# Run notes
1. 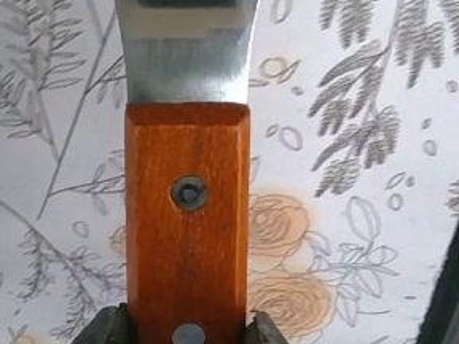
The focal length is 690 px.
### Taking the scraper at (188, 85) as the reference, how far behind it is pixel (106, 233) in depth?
My estimate is 85mm.

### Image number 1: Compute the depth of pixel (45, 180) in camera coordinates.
Roughly 198mm.

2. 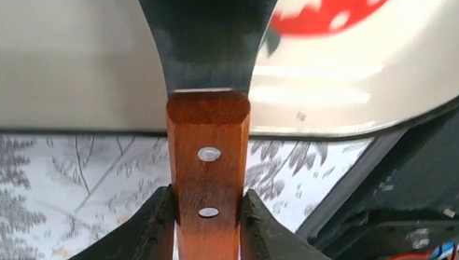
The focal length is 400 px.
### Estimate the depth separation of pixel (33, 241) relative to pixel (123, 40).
Pixel (33, 241) is 117mm farther back.

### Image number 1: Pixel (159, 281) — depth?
Depth: 126mm.

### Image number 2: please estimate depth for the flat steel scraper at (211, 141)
It's roughly 110mm from the lens.

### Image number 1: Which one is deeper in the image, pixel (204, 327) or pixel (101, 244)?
Pixel (101, 244) is the more distant one.

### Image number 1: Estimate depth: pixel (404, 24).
About 175mm from the camera.

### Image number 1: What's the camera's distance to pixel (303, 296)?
Close to 238mm.

